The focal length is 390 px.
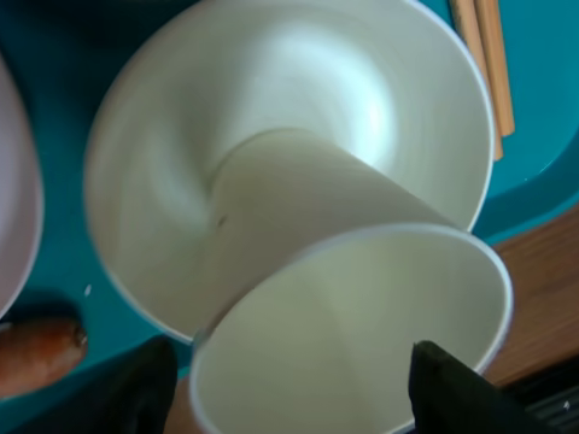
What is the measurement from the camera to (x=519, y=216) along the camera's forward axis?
188mm

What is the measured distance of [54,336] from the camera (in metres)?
0.154

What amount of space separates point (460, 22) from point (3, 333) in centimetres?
20.9

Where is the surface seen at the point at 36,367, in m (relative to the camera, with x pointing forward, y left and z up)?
(0.153, 0.099, -0.059)

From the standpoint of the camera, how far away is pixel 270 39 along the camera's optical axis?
0.127 metres

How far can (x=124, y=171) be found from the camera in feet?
0.364

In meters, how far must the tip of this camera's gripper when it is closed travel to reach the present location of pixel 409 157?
0.089

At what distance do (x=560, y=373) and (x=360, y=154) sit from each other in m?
0.271

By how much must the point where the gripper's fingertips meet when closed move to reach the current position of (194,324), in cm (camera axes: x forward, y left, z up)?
(3.7, 3.2, -0.2)

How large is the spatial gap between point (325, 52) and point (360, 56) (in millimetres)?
12

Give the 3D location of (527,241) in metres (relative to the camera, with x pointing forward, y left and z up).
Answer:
(0.215, -0.133, -0.014)

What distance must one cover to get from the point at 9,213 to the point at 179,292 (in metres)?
0.068

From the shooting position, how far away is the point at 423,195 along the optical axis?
0.148 meters

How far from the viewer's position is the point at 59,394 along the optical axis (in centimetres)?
18.8

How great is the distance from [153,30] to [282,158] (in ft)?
0.192

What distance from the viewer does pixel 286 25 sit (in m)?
0.124

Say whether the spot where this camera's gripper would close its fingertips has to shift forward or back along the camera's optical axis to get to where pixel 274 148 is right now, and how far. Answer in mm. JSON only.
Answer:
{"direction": "forward", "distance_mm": 33}

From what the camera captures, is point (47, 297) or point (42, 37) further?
point (47, 297)

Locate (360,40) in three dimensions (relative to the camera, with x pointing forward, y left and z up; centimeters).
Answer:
(12.6, -2.3, 5.7)

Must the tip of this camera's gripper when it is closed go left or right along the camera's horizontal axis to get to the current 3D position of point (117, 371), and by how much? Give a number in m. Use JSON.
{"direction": "left", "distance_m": 0.032}

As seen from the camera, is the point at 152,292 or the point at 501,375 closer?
the point at 152,292

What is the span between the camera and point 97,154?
0.094 meters

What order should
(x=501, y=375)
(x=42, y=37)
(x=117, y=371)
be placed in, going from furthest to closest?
(x=501, y=375) → (x=42, y=37) → (x=117, y=371)

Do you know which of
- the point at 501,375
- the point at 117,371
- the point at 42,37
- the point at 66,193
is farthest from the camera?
the point at 501,375

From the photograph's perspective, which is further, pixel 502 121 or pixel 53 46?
pixel 502 121

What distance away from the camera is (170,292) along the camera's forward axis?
0.132 m
